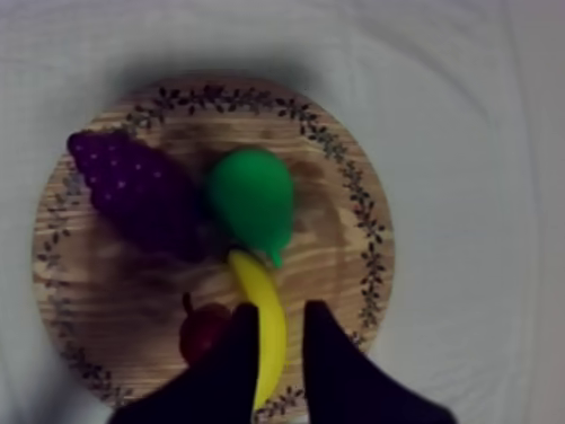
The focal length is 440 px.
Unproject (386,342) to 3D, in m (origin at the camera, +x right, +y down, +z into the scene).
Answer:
(0.101, 0.127, 0.407)

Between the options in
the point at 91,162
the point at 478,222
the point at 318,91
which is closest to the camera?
the point at 91,162

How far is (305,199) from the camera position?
14.91 inches

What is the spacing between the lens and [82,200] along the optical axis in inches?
12.95

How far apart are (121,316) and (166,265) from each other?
59mm

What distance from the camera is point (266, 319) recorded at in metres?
0.341

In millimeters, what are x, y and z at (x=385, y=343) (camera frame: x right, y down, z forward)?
(100, 129, 408)

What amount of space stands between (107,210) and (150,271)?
0.072 meters

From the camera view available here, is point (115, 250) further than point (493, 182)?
No

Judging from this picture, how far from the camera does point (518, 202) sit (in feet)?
1.472

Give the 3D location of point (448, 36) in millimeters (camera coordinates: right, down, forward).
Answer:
(175, -187, 416)

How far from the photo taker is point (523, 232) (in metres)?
0.453

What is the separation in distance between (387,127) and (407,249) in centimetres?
11.8

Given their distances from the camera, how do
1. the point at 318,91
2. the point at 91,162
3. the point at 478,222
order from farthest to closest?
the point at 478,222 > the point at 318,91 > the point at 91,162

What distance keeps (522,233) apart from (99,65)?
47.0 centimetres

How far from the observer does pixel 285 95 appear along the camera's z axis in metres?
0.367

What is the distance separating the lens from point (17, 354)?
0.316 m

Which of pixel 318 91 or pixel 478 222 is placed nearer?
pixel 318 91

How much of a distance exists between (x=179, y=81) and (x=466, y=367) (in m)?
0.415

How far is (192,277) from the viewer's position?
1.176 feet

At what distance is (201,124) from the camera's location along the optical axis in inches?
13.79

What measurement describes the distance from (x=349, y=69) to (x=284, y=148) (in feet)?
0.325

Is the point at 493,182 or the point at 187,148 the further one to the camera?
the point at 493,182
